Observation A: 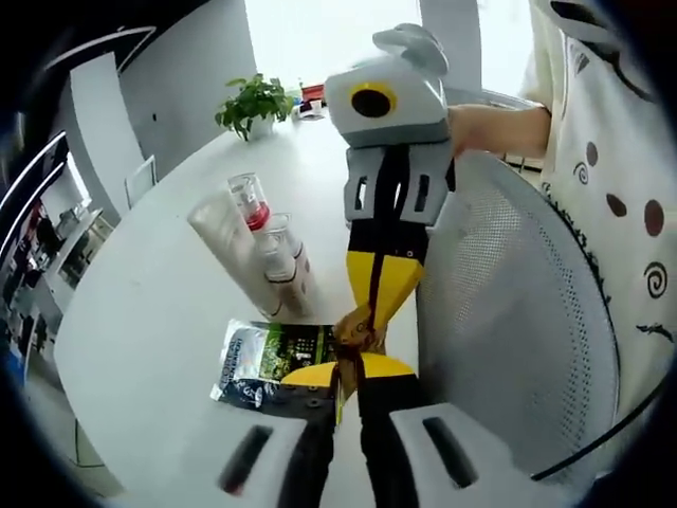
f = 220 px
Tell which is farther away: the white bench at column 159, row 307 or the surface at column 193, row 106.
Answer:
The surface at column 193, row 106.
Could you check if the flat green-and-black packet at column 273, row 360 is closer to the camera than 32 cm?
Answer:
Yes.
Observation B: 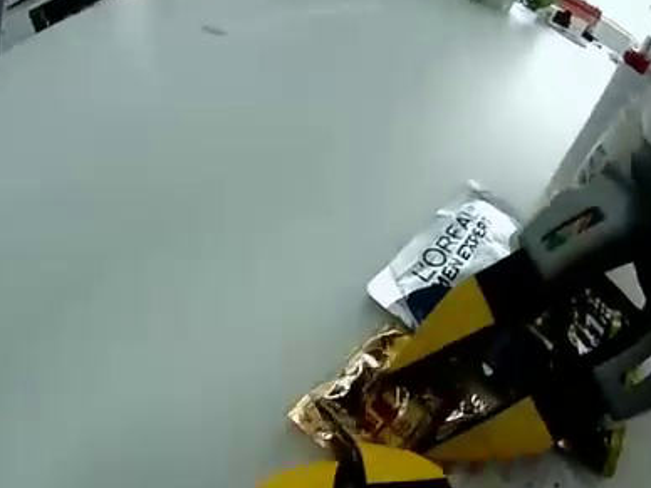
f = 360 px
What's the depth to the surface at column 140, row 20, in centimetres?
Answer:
43 cm.
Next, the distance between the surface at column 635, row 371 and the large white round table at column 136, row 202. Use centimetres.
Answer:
24 cm.
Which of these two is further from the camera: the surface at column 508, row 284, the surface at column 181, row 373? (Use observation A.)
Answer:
The surface at column 181, row 373.
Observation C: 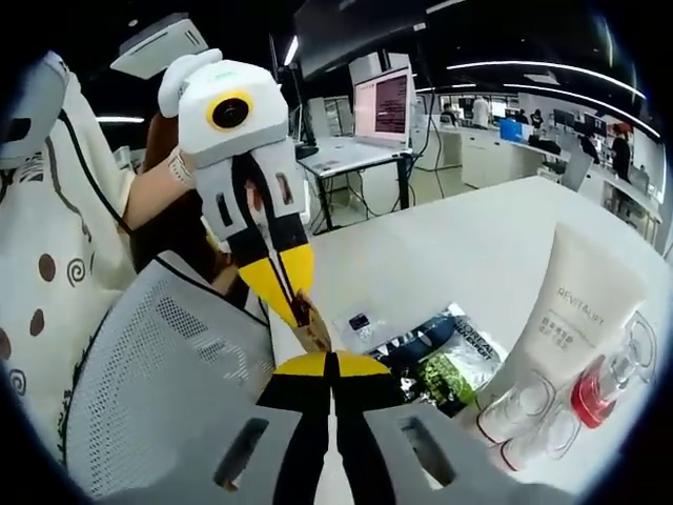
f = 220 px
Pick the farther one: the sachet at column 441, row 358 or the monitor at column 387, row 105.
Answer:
The monitor.
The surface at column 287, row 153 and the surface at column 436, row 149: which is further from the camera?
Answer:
The surface at column 436, row 149.
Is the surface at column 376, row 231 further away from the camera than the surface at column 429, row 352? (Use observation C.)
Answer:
Yes.
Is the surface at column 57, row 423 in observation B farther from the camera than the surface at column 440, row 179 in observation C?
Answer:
No.
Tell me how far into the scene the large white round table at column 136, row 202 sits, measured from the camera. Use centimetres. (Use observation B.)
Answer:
18 cm.
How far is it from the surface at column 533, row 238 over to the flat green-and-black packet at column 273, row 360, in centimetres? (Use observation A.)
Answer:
31 cm.
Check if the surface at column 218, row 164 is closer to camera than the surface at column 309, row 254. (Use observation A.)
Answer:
No.
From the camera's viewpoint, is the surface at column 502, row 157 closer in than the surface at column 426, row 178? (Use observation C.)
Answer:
Yes.
